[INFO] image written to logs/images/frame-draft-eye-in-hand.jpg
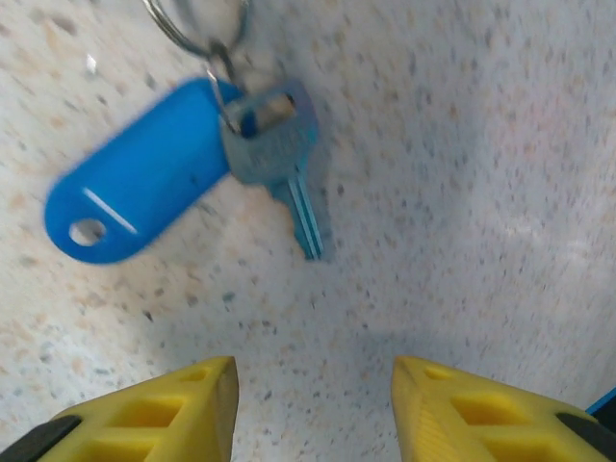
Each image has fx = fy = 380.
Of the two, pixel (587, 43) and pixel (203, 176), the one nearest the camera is pixel (203, 176).
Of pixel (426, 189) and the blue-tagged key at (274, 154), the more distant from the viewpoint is pixel (426, 189).
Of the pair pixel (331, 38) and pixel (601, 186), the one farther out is pixel (601, 186).
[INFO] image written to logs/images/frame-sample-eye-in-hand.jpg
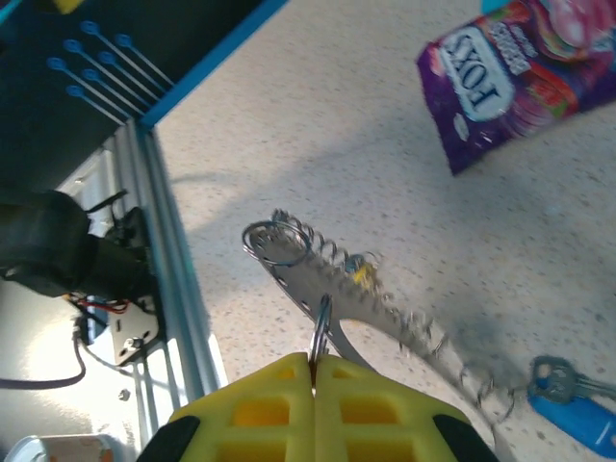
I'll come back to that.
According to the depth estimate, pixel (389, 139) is 340 mm from the camera.
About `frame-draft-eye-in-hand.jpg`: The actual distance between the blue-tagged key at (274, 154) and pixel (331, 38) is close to 30 mm.
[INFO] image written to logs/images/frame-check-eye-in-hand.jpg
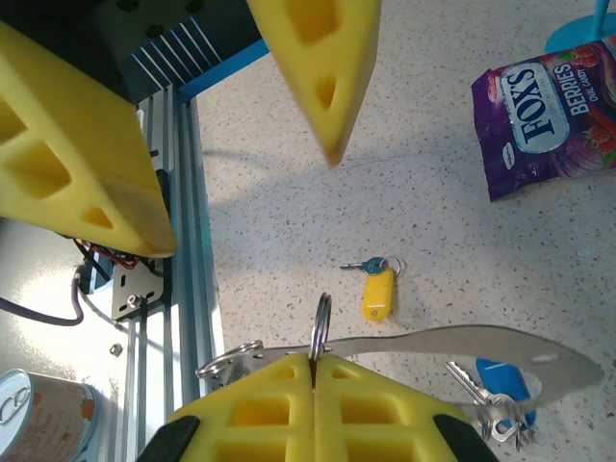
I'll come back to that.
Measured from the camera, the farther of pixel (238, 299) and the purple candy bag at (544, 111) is pixel (238, 299).
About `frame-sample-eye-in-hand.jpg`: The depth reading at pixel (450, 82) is 304 mm.
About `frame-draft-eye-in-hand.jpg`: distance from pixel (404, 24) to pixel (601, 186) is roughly 144 mm
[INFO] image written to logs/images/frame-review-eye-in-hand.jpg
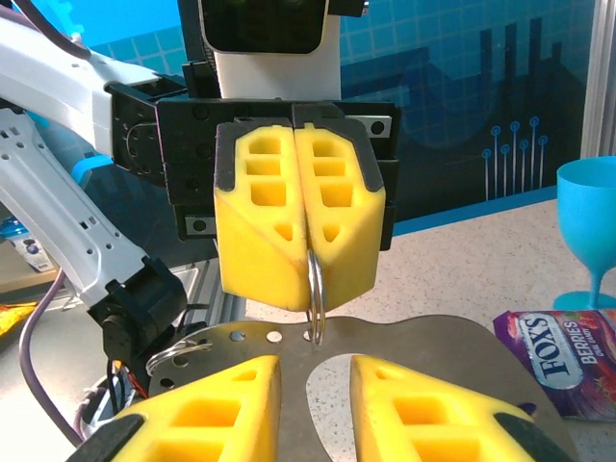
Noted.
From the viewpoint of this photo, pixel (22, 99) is 282 mm away.
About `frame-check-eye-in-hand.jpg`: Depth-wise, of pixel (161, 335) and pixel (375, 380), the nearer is pixel (375, 380).
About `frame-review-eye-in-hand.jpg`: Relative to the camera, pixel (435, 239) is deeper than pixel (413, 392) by 569 mm.
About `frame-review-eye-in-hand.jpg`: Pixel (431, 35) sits 620 mm from the camera.
